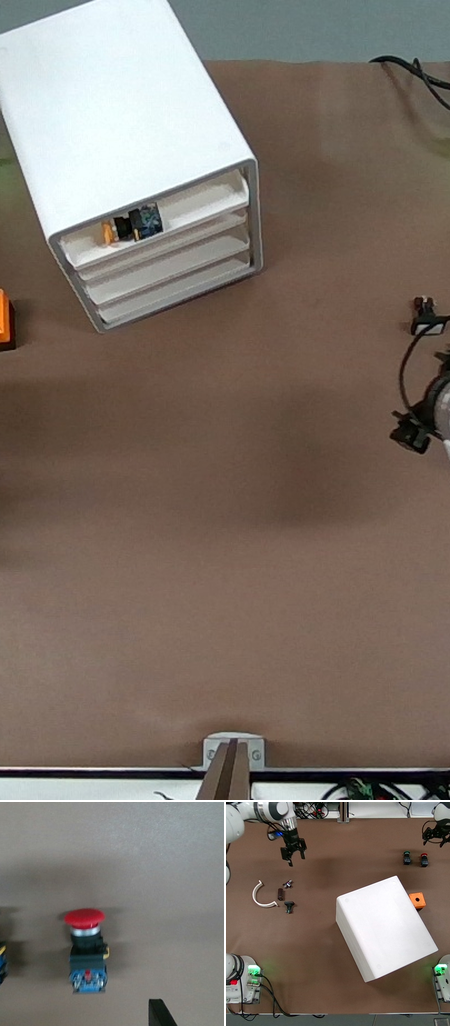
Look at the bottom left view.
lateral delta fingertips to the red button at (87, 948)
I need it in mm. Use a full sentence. Compared with the fingertips, the red button at (87, 948) sits off to the side by 12 mm right.
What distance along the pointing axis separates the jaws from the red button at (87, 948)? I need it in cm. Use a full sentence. Looking down the gripper's axis, the fingertips are behind the red button at (87, 948) by 9.6 cm.
